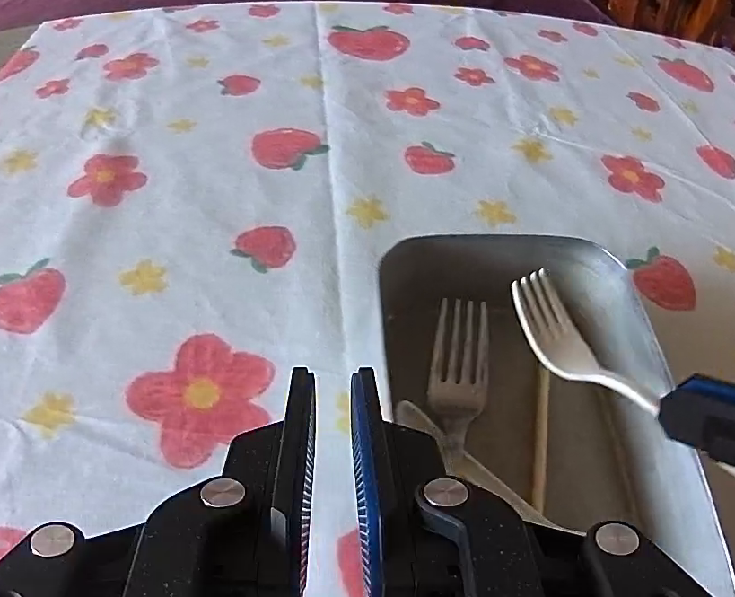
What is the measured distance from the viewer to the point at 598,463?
23.9cm

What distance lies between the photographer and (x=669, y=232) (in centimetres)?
34.9

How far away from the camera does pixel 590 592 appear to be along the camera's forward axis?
0.066 meters

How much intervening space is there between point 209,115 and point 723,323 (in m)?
0.395

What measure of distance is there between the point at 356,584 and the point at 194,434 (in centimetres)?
9.7

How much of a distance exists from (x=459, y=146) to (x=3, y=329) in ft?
1.073

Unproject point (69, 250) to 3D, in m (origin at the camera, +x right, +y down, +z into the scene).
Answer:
(-0.179, -0.026, 0.297)

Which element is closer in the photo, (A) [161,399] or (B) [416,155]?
(A) [161,399]

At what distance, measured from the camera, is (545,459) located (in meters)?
0.239

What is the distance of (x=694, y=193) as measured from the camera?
0.383m

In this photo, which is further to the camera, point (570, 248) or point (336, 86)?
point (336, 86)

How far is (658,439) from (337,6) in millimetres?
536

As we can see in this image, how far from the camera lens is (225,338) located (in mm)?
270

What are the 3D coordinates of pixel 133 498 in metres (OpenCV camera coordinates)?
(-0.099, 0.088, 0.212)

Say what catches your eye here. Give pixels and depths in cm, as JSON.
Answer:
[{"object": "chopstick", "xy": [542, 433], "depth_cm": 24.7}, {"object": "tray", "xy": [686, 500], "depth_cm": 18.6}, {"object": "white fork", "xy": [560, 338], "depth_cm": 20.7}, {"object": "metal fork", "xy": [457, 356], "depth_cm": 25.6}]

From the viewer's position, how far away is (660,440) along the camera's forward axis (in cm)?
21.1

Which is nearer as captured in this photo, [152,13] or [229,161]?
[229,161]

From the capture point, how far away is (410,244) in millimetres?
245
